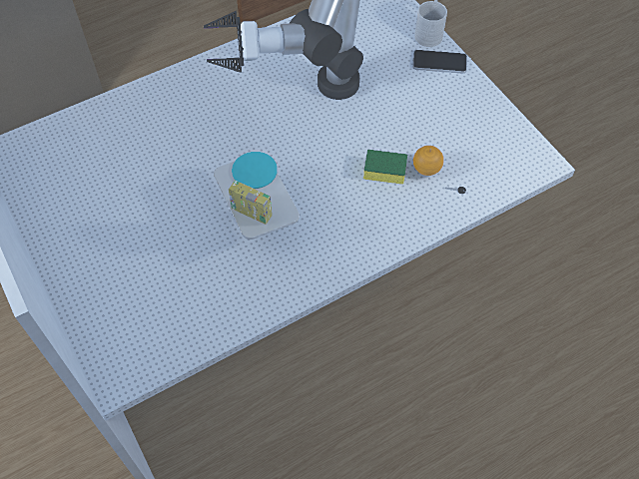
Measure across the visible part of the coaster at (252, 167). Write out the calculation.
True span ~ 10.0 cm
Endpoints: (236, 160), (274, 177)
Apparent span = sqrt((274 - 236)**2 + (177 - 160)**2) = 42 px
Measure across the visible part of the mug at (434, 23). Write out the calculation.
True span ~ 7.6 cm
Endpoints: (416, 21), (445, 25)
Apparent span = sqrt((445 - 416)**2 + (25 - 21)**2) = 29 px
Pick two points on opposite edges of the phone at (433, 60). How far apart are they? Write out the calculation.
True span ~ 14.0 cm
Endpoints: (414, 59), (466, 63)
Apparent span = sqrt((466 - 414)**2 + (63 - 59)**2) = 52 px
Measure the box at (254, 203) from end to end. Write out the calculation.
True span ~ 9.8 cm
Endpoints: (229, 192), (271, 211)
Apparent span = sqrt((271 - 229)**2 + (211 - 192)**2) = 46 px
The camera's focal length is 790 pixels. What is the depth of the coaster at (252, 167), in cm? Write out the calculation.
Depth = focal length * true span / apparent span = 790 * 10.0 / 42 = 188.1 cm
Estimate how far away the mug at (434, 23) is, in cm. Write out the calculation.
Depth = focal length * true span / apparent span = 790 * 7.6 / 29 = 207.0 cm
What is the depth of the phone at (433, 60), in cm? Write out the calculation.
Depth = focal length * true span / apparent span = 790 * 14.0 / 52 = 212.7 cm
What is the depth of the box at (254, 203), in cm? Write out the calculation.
Depth = focal length * true span / apparent span = 790 * 9.8 / 46 = 168.3 cm
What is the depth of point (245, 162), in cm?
181.7
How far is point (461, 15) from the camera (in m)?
3.410
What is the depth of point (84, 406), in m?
1.503
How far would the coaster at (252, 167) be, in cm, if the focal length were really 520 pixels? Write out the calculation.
Depth = focal length * true span / apparent span = 520 * 10.0 / 42 = 123.8 cm
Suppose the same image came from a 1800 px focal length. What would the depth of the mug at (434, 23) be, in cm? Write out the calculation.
Depth = focal length * true span / apparent span = 1800 * 7.6 / 29 = 471.7 cm
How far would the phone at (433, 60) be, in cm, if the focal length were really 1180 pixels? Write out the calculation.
Depth = focal length * true span / apparent span = 1180 * 14.0 / 52 = 317.7 cm
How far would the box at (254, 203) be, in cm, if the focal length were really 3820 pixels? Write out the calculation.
Depth = focal length * true span / apparent span = 3820 * 9.8 / 46 = 813.8 cm
